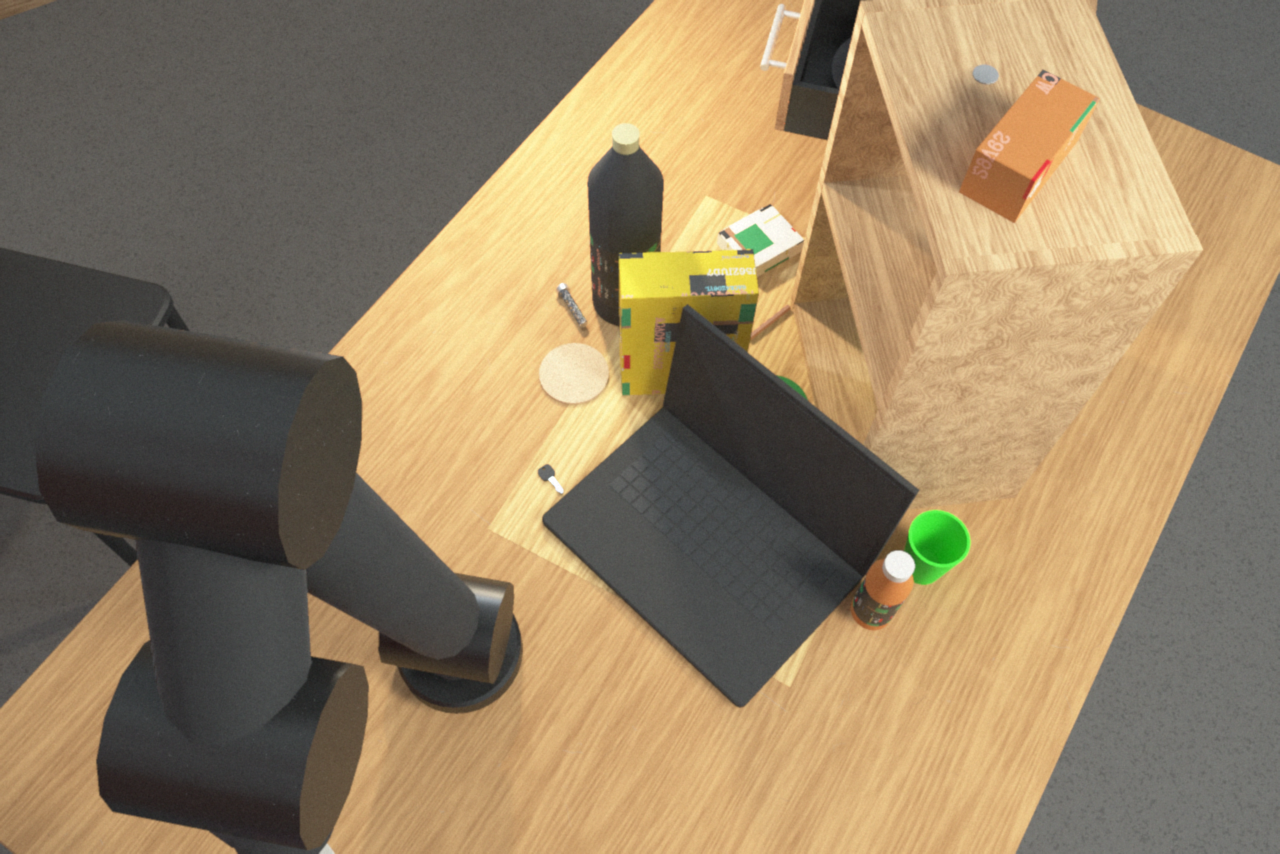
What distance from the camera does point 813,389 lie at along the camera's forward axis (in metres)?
1.382

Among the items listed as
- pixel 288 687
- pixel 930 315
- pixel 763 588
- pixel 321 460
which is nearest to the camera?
pixel 321 460

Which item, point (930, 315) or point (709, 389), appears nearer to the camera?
point (930, 315)

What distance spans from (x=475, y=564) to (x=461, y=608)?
288 millimetres

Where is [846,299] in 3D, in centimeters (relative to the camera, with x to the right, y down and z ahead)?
(27.2, -16.8, 144.3)

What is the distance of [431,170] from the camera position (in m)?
2.694

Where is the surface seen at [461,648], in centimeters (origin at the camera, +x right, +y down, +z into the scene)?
(-17.5, 21.7, 107.7)

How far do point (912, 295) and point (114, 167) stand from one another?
2.248 metres

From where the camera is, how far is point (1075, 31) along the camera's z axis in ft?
3.322

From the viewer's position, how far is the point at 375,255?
8.436 feet

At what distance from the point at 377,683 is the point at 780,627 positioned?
452mm

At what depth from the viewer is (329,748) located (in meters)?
0.614

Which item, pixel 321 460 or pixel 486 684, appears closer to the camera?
pixel 321 460

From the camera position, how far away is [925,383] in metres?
1.040

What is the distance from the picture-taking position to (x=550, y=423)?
1.368 meters

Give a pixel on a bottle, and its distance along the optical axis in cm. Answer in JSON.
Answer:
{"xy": [621, 214], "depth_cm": 123.4}

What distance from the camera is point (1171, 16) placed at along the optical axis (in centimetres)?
298.4

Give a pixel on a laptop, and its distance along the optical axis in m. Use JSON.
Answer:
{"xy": [732, 514], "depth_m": 1.299}

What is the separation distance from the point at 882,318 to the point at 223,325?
1.790 metres
